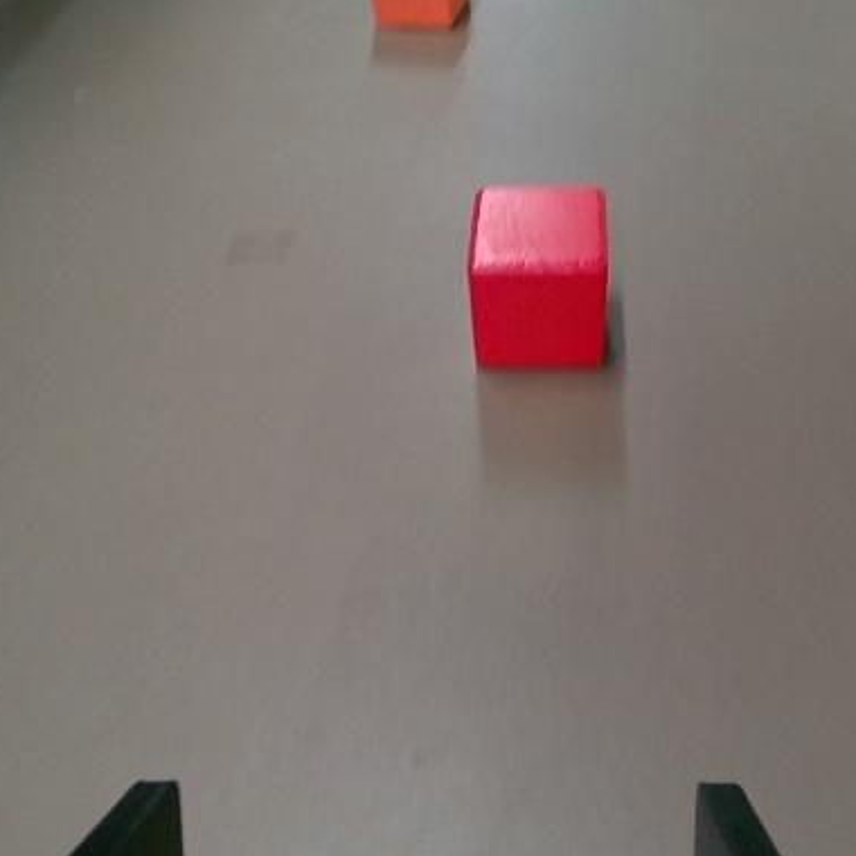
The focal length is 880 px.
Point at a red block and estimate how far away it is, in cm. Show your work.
Pixel: (537, 237)
Endpoints: (538, 188), (538, 366)
Apparent span = 366 − 188 = 178 px
Physical span ≈ 6.5 cm
Depth = focal length × physical span / apparent span = 880 × 6.5 / 178 = 32.1 cm
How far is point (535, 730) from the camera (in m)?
0.24
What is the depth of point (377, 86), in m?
0.47
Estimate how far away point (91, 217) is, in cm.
40.4
